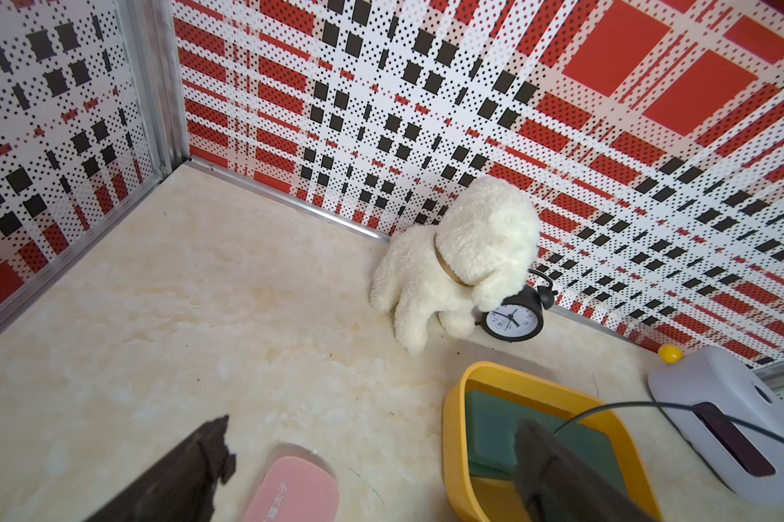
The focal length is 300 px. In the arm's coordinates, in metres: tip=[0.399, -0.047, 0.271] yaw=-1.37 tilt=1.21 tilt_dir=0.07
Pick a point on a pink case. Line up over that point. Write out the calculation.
Pink case: at (293, 506)
Spot straight below the gripper: (278, 508)
Offset right in the picture ~ 0.013 m
Offset up in the picture ~ 0.002 m
Picture right, in the arm's axes = (cos(yaw), sin(yaw)) = (cos(-1.37), sin(-1.37)) = (0.199, -0.980)
Picture up, in the arm's axes = (-sin(yaw), cos(yaw)) = (0.980, 0.199)
Move = offset right * picture right + offset up * picture up = 0.013 * (0.199, -0.980) + 0.002 * (0.980, 0.199) = (0.005, -0.012) m
New position = tip + move = (0.399, -0.047) + (0.005, -0.012) = (0.404, -0.059) m
Length of the move = sqrt(0.005**2 + (-0.012)**2) = 0.013 m
Lined up to begin with (within 0.02 m)? 0.013 < 0.02, so yes
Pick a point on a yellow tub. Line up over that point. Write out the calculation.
Yellow tub: at (517, 385)
Spot straight below the gripper: (278, 508)
Offset right in the picture ~ 0.273 m
Offset up in the picture ~ 0.121 m
Picture right, in the arm's axes = (cos(yaw), sin(yaw)) = (cos(-1.37), sin(-1.37)) = (0.199, -0.980)
Picture up, in the arm's axes = (-sin(yaw), cos(yaw)) = (0.980, 0.199)
Move = offset right * picture right + offset up * picture up = 0.273 * (0.199, -0.980) + 0.121 * (0.980, 0.199) = (0.173, -0.243) m
New position = tip + move = (0.399, -0.047) + (0.173, -0.243) = (0.572, -0.290) m
Length of the move = sqrt(0.173**2 + (-0.243)**2) = 0.298 m
Lined up to begin with (within 0.02 m)? 0.298 >= 0.02, so no
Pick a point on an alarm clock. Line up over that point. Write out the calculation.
Alarm clock: at (514, 321)
Spot straight below the gripper: (278, 508)
Offset right in the picture ~ 0.311 m
Offset up in the picture ~ 0.220 m
Picture right, in the arm's axes = (cos(yaw), sin(yaw)) = (cos(-1.37), sin(-1.37)) = (0.199, -0.980)
Picture up, in the arm's axes = (-sin(yaw), cos(yaw)) = (0.980, 0.199)
Move = offset right * picture right + offset up * picture up = 0.311 * (0.199, -0.980) + 0.220 * (0.980, 0.199) = (0.277, -0.261) m
New position = tip + move = (0.399, -0.047) + (0.277, -0.261) = (0.676, -0.308) m
Length of the move = sqrt(0.277**2 + (-0.261)**2) = 0.381 m
Lined up to begin with (within 0.02 m)? 0.381 >= 0.02, so no
